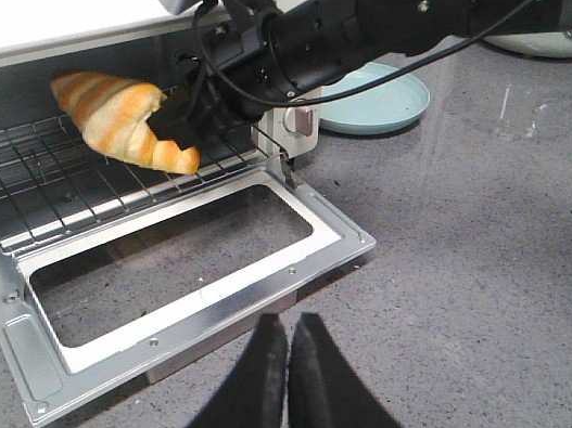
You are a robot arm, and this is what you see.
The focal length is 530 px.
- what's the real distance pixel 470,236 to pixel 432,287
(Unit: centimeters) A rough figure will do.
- 9 cm
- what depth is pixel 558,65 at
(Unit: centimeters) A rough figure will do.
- 85 cm
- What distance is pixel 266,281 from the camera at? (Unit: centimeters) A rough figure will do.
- 42 cm
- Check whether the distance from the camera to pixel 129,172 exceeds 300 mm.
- yes
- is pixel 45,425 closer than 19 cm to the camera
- no
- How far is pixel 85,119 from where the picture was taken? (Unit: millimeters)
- 442 mm
